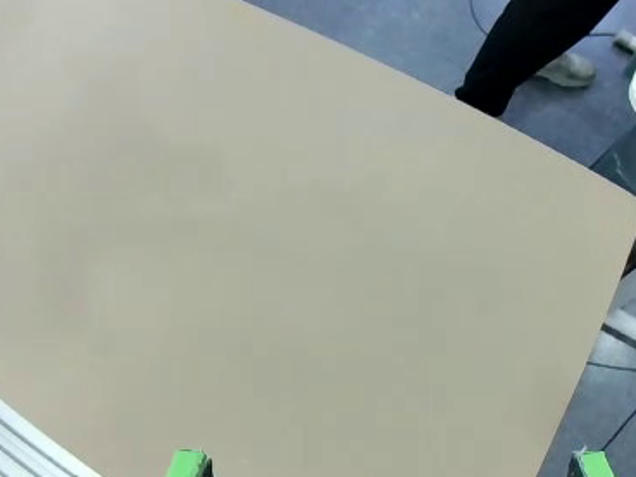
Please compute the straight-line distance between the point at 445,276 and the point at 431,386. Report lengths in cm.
Roughly 12.4 centimeters.
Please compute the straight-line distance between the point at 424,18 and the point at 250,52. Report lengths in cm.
Roughly 131.7 centimeters.
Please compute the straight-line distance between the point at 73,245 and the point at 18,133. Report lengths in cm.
Roughly 19.6 centimeters.
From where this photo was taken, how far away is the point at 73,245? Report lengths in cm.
About 70.0 centimeters.
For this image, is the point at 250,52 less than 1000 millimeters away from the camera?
Yes.
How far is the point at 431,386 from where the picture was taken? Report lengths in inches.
The depth is 24.9 inches.
